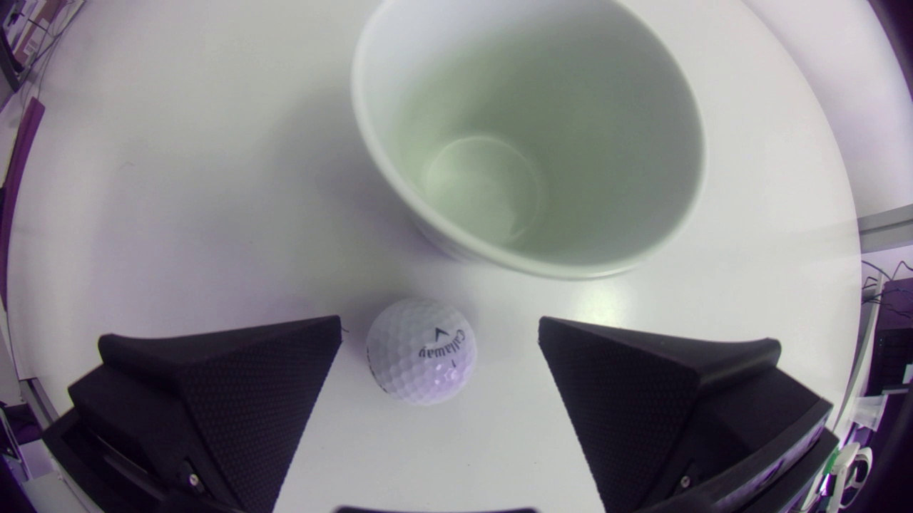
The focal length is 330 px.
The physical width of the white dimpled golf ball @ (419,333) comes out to 0.04 metres.
